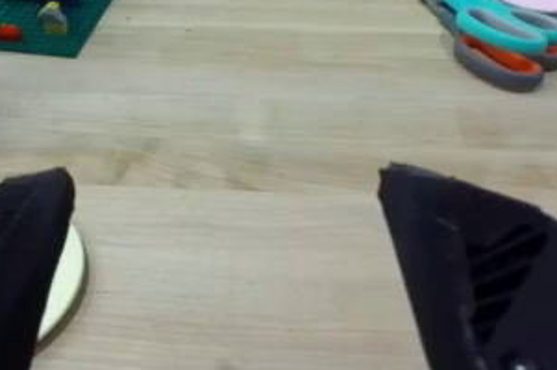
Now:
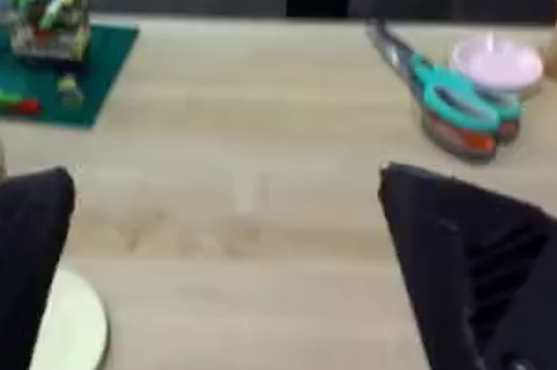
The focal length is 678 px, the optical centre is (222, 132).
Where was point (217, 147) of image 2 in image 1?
[219, 75]
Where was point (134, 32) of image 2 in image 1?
out of view
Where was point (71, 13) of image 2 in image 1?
out of view
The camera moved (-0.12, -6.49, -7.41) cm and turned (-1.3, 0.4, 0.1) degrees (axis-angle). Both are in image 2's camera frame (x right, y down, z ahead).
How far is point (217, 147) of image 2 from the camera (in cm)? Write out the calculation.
In image 1: (219, 75)
Lens distortion: small
With the camera's turn undone = (219, 75) rotated by (1.3, -0.4, -0.1) degrees = (214, 59)
Parallax in y = 59 - 147 = -88 px
Pixels from centre = 59 - 132 = -73 px
Depth = (focal length × move down - pixels from centre × move ahead) / parallax = (678 × (-6.49) - (-73) × (-7.41)) / (-88) = (-4400.22 - 540.93) / (-88) = -4941.15 / (-88) = 56.1 cm
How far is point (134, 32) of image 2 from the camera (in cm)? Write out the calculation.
In image 1: out of view, so can't triangulate
Depth ≈ 69.1 cm
